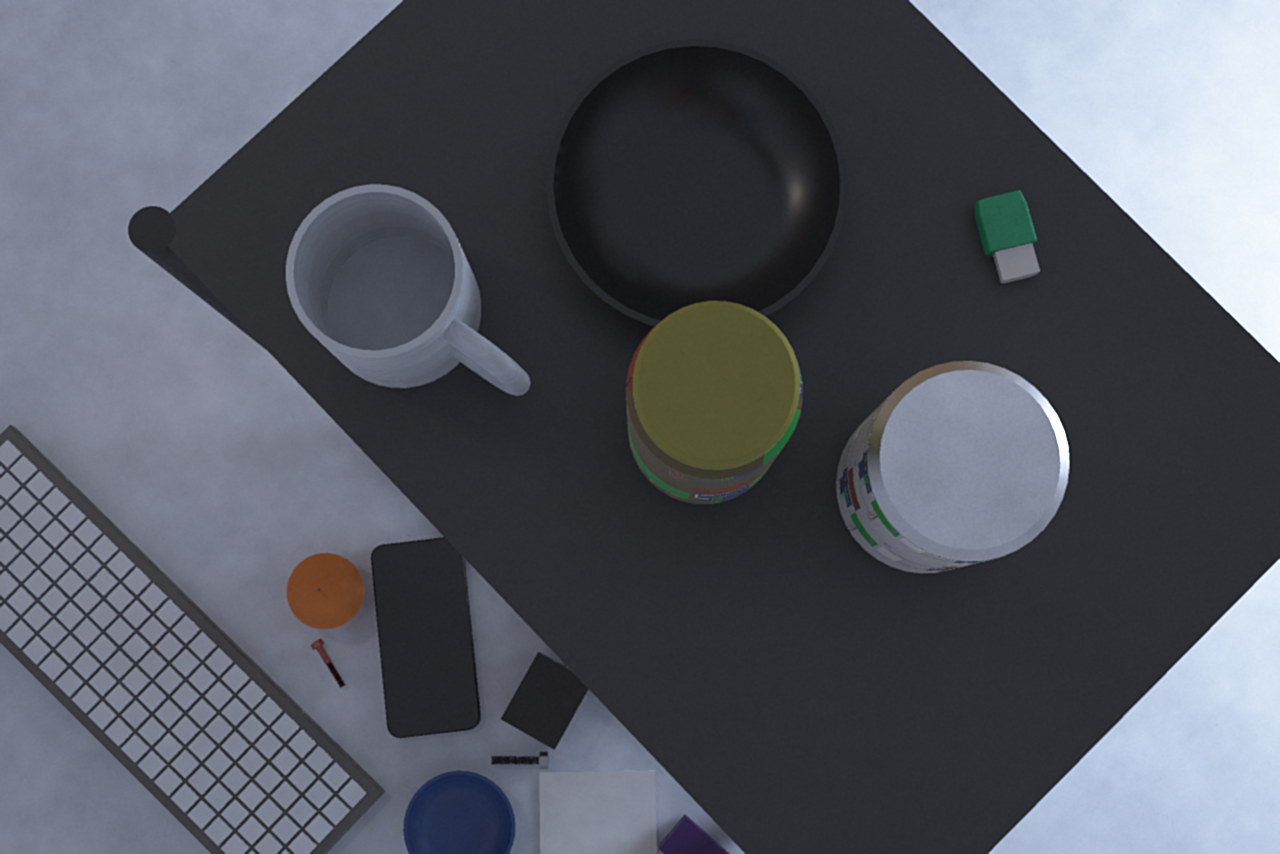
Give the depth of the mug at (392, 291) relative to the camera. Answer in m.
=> 0.74
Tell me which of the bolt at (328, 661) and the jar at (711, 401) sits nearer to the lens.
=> jar
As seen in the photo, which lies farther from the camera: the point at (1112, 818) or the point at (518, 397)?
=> point at (1112, 818)
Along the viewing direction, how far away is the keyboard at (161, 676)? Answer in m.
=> 1.39
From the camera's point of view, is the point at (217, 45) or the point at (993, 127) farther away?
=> point at (217, 45)
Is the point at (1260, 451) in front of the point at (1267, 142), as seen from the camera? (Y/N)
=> Y
